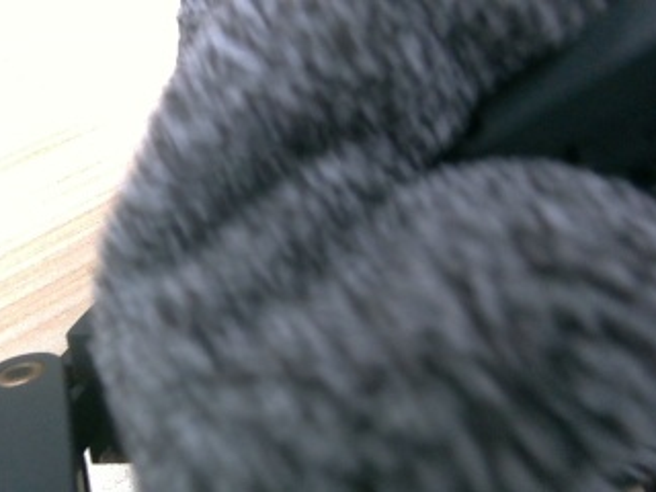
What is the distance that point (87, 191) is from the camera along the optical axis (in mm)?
124

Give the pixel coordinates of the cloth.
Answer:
(419,308)

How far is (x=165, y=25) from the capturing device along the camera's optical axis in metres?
0.164

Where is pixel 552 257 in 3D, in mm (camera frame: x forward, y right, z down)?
(44, 22, 1)

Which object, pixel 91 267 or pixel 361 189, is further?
pixel 91 267

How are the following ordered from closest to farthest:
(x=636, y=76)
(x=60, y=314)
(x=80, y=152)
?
(x=636, y=76), (x=60, y=314), (x=80, y=152)

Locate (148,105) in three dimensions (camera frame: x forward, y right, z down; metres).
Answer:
(0.142, -0.059, -0.046)

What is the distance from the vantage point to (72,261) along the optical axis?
113 mm

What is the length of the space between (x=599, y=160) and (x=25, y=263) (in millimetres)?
126

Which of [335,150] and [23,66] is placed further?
[23,66]

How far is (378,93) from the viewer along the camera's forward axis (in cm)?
4.7

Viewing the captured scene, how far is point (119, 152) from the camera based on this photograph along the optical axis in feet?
0.433

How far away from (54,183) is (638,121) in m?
0.136

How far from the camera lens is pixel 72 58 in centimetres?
15.2

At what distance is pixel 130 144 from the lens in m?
0.134

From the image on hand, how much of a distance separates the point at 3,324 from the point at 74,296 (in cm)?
1.8

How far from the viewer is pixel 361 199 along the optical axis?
0.050 meters
